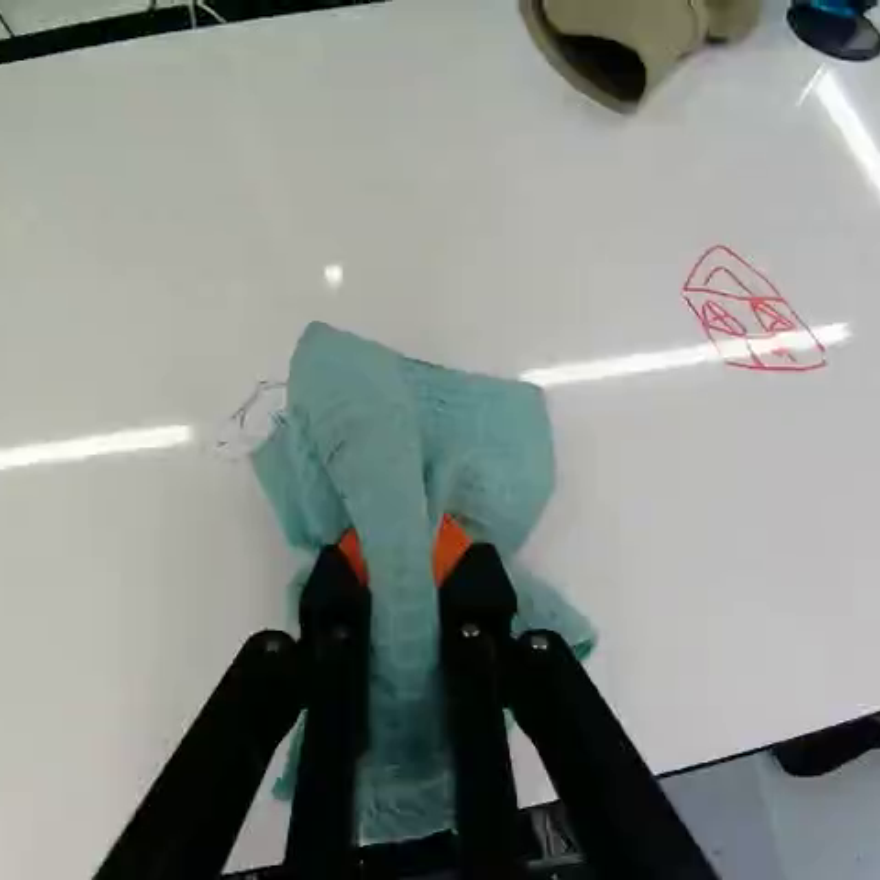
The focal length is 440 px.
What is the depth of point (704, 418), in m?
0.262
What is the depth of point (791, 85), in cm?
34.7
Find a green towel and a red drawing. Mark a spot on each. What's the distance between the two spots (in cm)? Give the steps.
Green towel: at (387, 440), depth ≈ 13.9 cm
Red drawing: at (748, 321), depth ≈ 28.1 cm
Offset across the image ≈ 24.5 cm
Depth offset = 28.1 - 13.9 = 14.2 cm
Distance = √(offset across the image² + depth offset²) = √(24.5² + 14.2²) = 28.3 cm
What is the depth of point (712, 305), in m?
0.285
